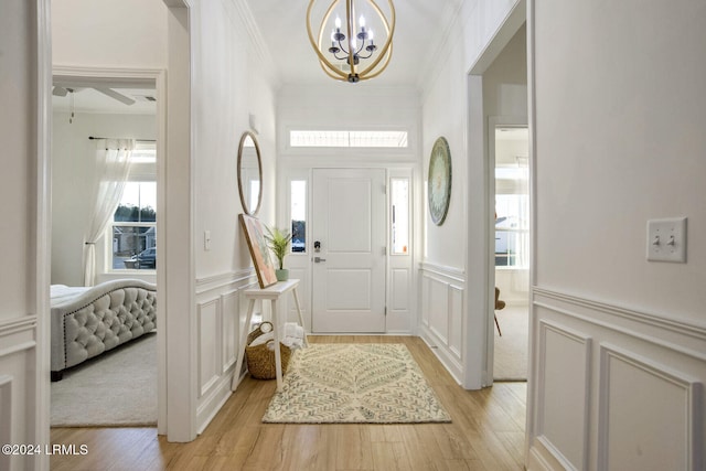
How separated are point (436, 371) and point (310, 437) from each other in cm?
152

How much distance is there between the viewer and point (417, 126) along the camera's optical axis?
15.7ft

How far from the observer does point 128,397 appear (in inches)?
109

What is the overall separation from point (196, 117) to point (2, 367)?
5.38 ft

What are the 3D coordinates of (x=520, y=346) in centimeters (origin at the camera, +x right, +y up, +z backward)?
(178, -119, -418)

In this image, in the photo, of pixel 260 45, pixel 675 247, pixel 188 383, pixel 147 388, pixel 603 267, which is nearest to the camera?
pixel 675 247

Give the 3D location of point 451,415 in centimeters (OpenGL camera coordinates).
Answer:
(63, -115, -251)

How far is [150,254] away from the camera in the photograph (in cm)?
574

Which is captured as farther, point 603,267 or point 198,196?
point 198,196

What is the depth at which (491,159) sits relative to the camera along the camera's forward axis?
10.0ft

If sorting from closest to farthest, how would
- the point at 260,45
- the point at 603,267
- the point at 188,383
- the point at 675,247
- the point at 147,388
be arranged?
the point at 675,247, the point at 603,267, the point at 188,383, the point at 147,388, the point at 260,45

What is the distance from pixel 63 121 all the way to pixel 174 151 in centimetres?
463

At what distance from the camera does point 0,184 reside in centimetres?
101

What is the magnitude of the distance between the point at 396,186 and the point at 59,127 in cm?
479

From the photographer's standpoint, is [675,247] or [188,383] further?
[188,383]

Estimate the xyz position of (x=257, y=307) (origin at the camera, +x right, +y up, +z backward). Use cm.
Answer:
(-91, -68, -372)

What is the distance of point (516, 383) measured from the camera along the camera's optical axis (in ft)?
10.3

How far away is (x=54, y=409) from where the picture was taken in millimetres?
2555

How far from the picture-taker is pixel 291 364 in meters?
3.51

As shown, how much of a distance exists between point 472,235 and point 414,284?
6.31ft

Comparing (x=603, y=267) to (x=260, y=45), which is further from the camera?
(x=260, y=45)

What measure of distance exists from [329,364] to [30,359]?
2624 mm

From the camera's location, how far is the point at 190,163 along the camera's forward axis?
2207 millimetres
